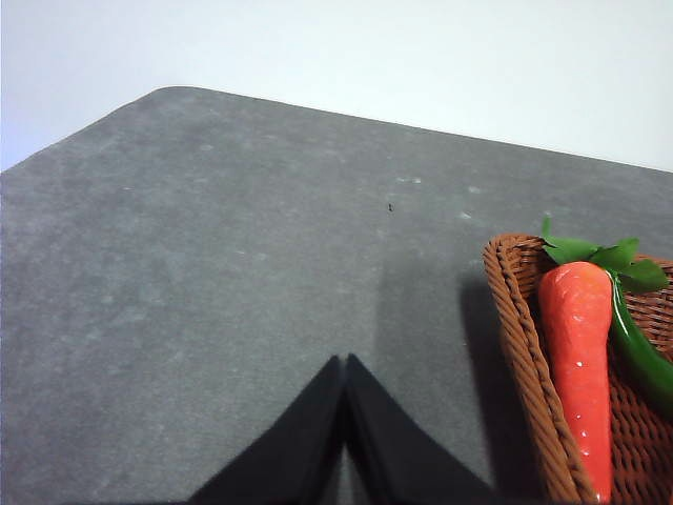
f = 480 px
So which is further, the surface at column 28, row 238 or the surface at column 442, row 453? surface at column 28, row 238
Quick one: depth of the surface at column 185, row 21? Give it in cm. Leave out the unit. 68.4
Which sits further from the lens, the surface at column 47, row 286 or the surface at column 519, row 325? surface at column 47, row 286
Does the camera see the surface at column 280, row 461 at a greater distance than the surface at column 334, row 472? (yes/no) no
What's the spatial distance between the surface at column 519, row 325 and the surface at column 28, row 238? Give it in cm. Leave out the unit. 34.6
